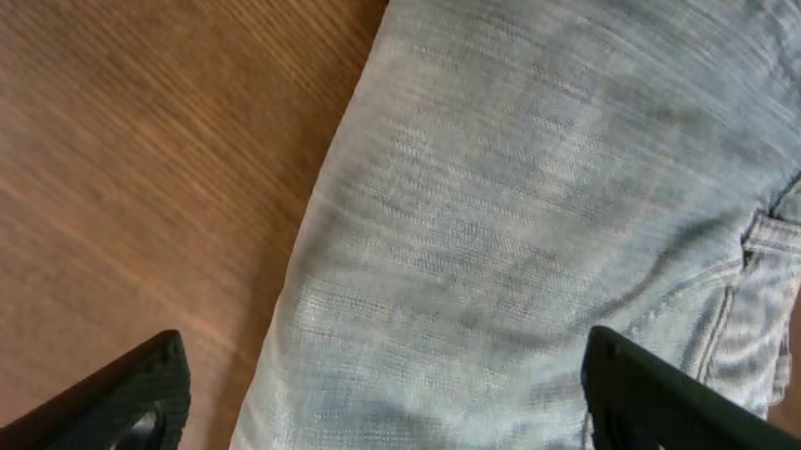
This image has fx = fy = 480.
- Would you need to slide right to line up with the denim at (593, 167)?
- Yes
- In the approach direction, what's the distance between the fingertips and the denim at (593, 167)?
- 4.1 centimeters
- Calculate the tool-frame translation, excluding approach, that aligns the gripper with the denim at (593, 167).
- Right 5.3 centimeters, up 2.2 centimeters
